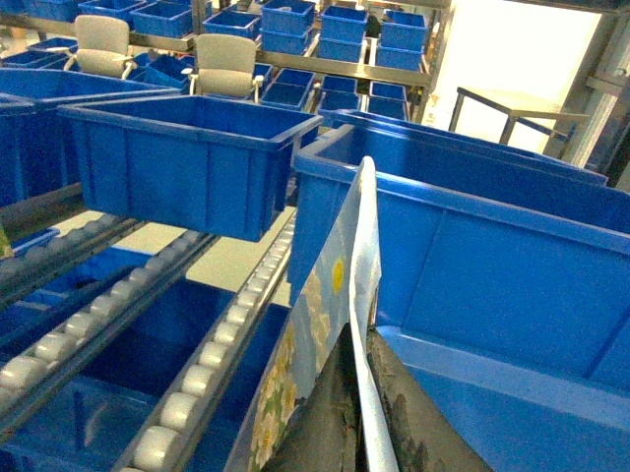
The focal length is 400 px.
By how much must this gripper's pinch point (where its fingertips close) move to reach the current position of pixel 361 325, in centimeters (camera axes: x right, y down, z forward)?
(0.0, -0.4, -1.2)

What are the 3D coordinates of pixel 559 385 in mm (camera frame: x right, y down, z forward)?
(227, 137, 379)

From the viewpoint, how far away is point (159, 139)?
1.904ft

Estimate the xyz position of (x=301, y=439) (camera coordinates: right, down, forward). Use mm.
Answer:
(-3, 31, 63)

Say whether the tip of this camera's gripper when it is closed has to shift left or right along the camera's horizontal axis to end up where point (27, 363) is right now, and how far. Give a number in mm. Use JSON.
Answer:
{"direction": "left", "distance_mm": 263}

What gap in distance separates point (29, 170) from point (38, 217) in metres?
0.072

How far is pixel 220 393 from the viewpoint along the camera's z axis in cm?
37.6

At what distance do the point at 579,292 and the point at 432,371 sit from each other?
0.149 meters

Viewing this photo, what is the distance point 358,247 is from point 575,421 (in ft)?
1.324

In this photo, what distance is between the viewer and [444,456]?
6.1 cm

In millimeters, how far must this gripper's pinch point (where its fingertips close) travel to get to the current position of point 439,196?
252

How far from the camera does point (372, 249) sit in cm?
10.6

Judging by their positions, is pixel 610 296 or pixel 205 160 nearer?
pixel 610 296

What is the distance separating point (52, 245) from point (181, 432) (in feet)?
1.262

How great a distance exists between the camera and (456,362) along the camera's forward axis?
383 millimetres

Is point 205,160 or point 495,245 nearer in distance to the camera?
point 495,245

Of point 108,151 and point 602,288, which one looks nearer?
point 602,288

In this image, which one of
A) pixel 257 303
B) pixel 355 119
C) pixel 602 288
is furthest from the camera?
pixel 355 119

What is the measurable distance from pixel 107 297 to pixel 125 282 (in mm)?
52

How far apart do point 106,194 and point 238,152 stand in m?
0.240

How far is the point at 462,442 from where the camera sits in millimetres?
64

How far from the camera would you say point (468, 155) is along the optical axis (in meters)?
0.667

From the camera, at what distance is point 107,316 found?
43.1cm

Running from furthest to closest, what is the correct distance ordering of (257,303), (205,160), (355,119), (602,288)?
1. (355,119)
2. (205,160)
3. (257,303)
4. (602,288)

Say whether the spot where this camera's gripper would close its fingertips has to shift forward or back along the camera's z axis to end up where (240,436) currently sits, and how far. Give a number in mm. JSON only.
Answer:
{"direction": "forward", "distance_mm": 202}

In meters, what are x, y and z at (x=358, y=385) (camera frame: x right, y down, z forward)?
(0.007, 0.027, 0.076)

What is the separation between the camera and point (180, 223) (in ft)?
2.114
